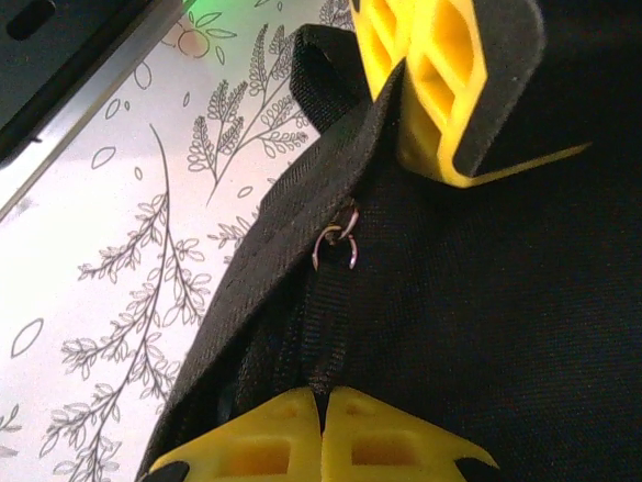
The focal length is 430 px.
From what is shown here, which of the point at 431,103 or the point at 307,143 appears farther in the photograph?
the point at 307,143

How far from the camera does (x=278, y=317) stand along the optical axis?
0.099m

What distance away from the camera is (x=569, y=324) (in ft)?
0.407

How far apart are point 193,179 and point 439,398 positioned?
100mm

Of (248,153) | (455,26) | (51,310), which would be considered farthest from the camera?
(248,153)

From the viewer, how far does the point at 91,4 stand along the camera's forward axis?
0.130 meters

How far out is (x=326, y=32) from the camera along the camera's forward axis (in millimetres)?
149

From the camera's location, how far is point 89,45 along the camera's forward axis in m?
0.129

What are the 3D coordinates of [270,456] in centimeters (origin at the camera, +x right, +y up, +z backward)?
(-0.9, -3.6, -7.1)

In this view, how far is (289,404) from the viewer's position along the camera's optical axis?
82 mm

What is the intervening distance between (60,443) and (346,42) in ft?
0.491

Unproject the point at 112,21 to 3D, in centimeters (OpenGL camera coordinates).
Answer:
(-6.5, 6.9, -13.3)

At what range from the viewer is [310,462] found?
0.062m

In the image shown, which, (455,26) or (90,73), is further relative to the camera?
(90,73)

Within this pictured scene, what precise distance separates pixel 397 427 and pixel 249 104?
0.117 meters

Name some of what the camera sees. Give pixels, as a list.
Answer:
- zip ring [336,248]

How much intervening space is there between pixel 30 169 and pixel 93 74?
0.118 ft

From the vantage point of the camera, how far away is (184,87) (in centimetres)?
14.3
